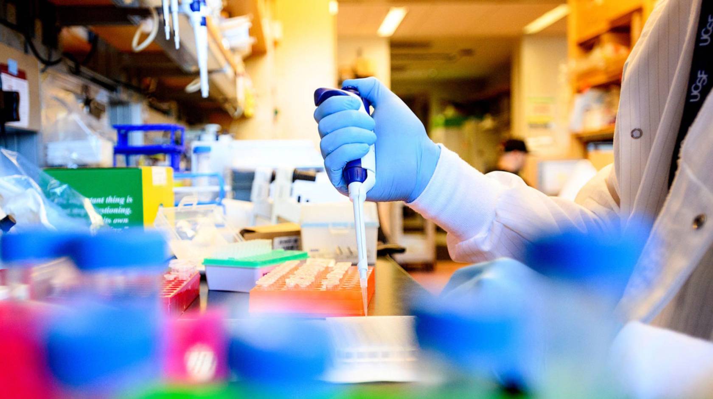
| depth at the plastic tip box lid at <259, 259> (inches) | 29.1 |
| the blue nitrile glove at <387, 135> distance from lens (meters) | 0.719 |
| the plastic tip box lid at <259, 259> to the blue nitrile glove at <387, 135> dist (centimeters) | 20.8 |
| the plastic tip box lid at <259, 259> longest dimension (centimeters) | 12.4 |
